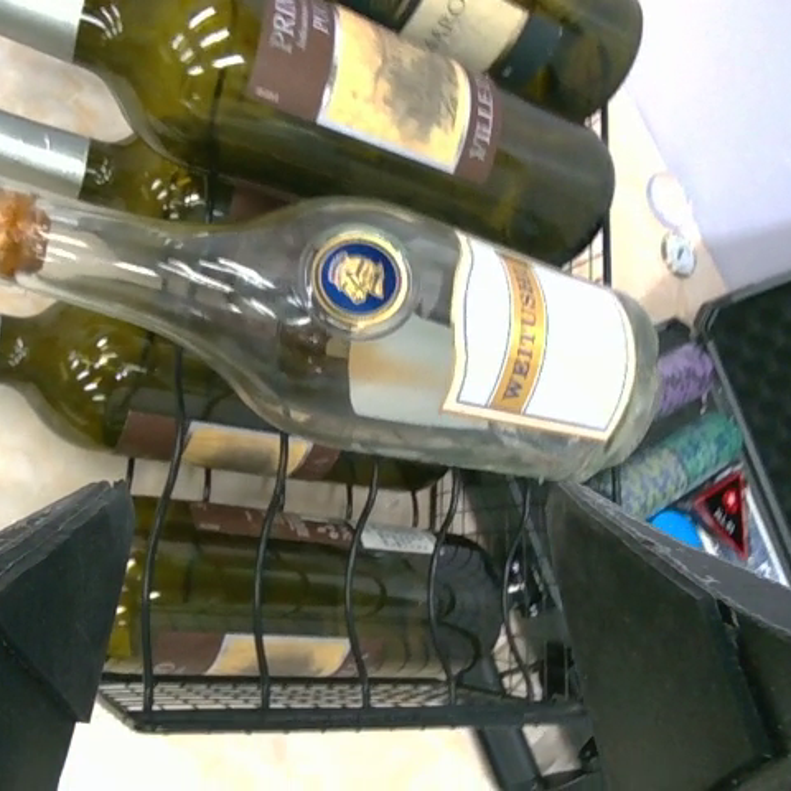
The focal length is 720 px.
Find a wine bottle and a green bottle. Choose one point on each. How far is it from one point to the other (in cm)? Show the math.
Wine bottle: at (412, 346), depth ≈ 22.5 cm
Green bottle: at (272, 89), depth ≈ 23.9 cm
Offset across the image ≈ 9.9 cm
Depth offset = 23.9 - 22.5 = 1.4 cm
Distance = √(offset across the image² + depth offset²) = √(9.9² + 1.4²) = 10.0 cm
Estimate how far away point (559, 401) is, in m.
0.26
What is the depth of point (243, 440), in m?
0.32
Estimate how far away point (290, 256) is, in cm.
21.7
